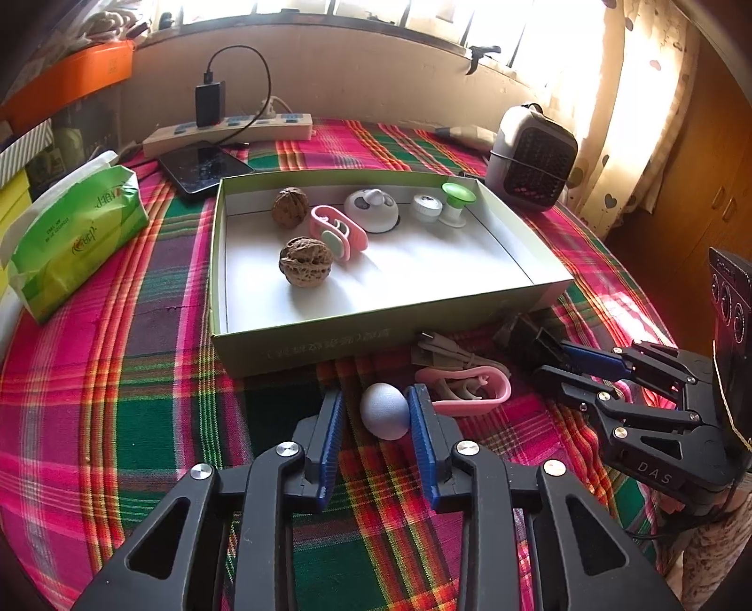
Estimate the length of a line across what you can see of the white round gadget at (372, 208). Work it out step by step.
Physical size ≈ 4.2 cm
Edge pixels: (353, 192), (394, 227)
Size in the image = sqrt((394 - 353)^2 + (227 - 192)^2) = 54 px
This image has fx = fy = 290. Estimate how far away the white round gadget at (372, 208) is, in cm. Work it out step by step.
Depth = focal length * physical size / size in the image = 290 * 4.2 / 54 = 22.6 cm
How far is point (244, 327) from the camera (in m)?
0.143
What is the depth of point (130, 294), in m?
0.139
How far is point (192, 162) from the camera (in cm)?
23.7
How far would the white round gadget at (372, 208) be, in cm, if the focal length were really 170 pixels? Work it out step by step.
Depth = focal length * physical size / size in the image = 170 * 4.2 / 54 = 13.2 cm
